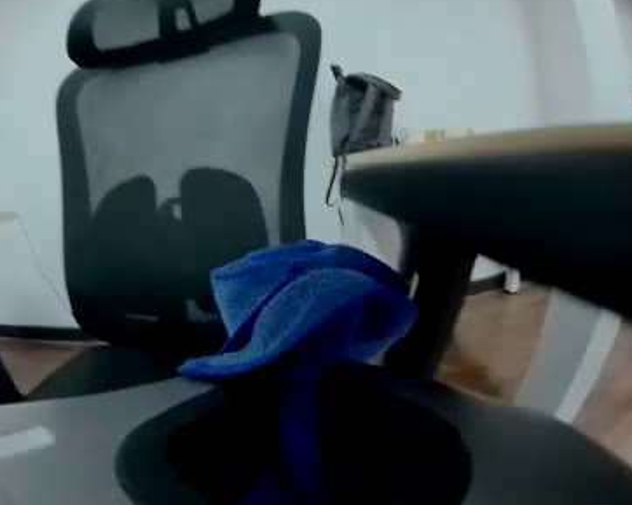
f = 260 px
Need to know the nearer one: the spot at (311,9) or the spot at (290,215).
spot at (290,215)
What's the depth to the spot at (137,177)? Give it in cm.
34.2
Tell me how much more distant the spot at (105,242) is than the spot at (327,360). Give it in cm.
25.0
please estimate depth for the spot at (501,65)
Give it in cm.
87.5
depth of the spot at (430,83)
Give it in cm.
87.0
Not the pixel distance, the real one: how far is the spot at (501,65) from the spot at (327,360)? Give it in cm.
142.7
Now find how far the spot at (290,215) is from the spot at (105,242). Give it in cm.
29.6
